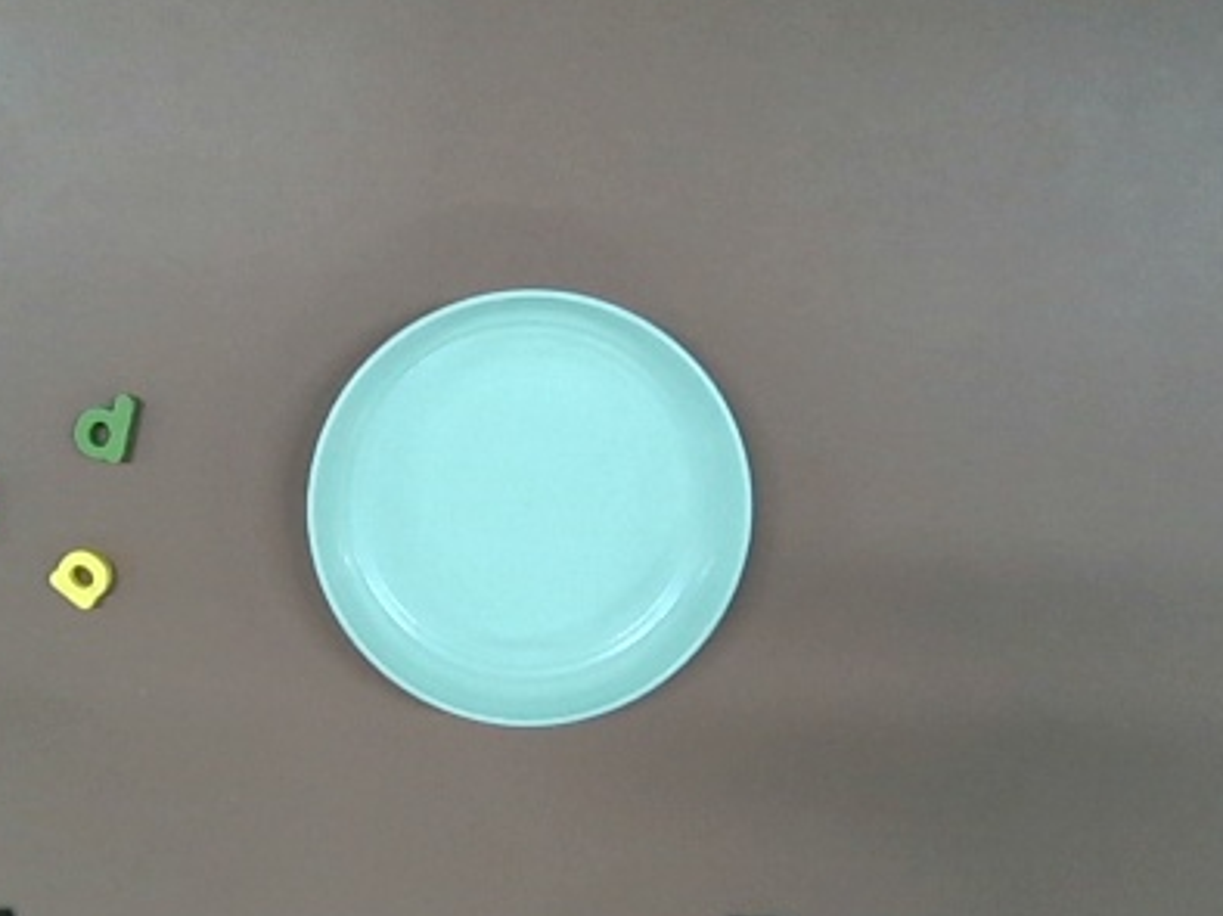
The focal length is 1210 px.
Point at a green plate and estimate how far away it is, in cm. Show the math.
Position in the image: (532, 470)
Edges: (308, 507), (749, 507)
Apparent size = 749 − 308 = 441 px
Physical size ≈ 19.8 cm
Depth = focal length × physical size / apparent size = 1210 × 19.8 / 441 = 54.3 cm
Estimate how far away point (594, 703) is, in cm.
56.2
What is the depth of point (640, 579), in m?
0.564
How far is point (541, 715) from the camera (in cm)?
56.3
